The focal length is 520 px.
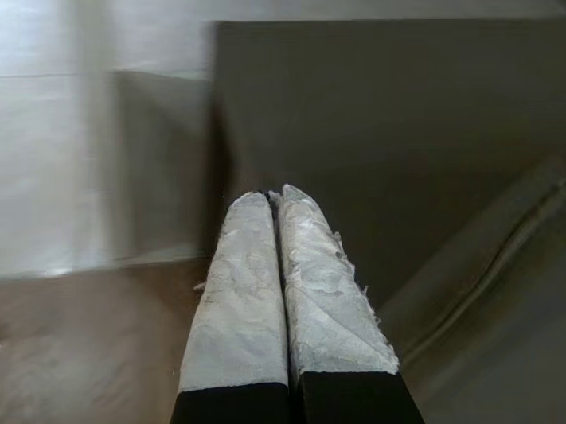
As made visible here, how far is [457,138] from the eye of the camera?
478 mm

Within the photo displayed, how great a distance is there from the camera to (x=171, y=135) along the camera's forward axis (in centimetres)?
123.0

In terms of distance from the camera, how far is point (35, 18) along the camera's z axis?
1450 millimetres

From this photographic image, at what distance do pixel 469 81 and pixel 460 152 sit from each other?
4.04 inches

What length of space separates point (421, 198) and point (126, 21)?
53.00 inches

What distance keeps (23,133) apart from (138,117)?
273 millimetres

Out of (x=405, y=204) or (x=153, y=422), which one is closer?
(x=405, y=204)

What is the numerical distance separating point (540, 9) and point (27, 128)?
1.70 m

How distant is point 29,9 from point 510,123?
145.5cm

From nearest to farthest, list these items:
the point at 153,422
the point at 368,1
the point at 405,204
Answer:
the point at 405,204
the point at 153,422
the point at 368,1

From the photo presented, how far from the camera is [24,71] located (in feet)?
4.27

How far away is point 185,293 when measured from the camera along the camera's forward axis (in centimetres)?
97.5

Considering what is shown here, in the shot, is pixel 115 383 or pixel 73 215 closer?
pixel 115 383

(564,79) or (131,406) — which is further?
(131,406)

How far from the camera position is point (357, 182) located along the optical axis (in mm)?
429

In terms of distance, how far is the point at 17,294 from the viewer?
90.9 cm

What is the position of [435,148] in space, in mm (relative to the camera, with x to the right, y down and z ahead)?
(129, -54, 466)

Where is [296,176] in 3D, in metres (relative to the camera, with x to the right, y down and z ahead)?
(0.010, -0.028, 0.428)

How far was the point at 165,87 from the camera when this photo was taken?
133.9cm

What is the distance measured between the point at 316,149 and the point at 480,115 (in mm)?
168

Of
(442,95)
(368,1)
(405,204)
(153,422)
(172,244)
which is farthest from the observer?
(368,1)

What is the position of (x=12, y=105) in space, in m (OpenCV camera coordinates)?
(-0.663, -0.263, 1.214)

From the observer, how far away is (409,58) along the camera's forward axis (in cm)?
54.0
